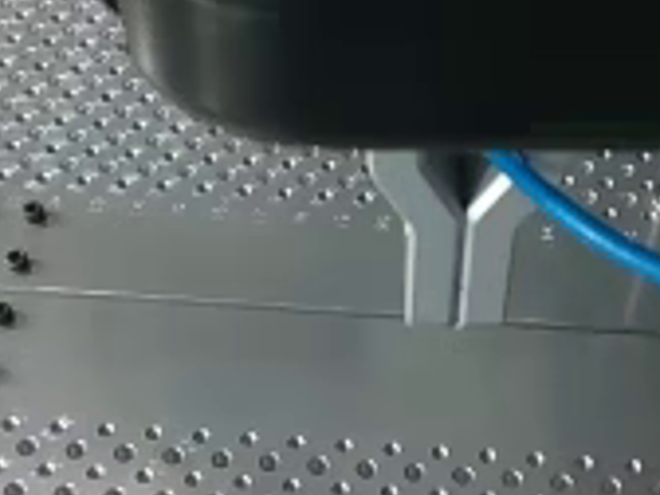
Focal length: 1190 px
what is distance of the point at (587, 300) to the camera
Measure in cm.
Somewhere near 54.5 centimeters.
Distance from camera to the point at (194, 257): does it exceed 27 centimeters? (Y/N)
Y
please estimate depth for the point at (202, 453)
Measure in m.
0.495 meters or so.
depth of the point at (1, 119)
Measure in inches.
Somewhere near 24.4 inches.
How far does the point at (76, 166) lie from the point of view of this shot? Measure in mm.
Depth: 600 millimeters.
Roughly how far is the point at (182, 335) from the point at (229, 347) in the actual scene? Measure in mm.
About 22 millimeters, straight-line.
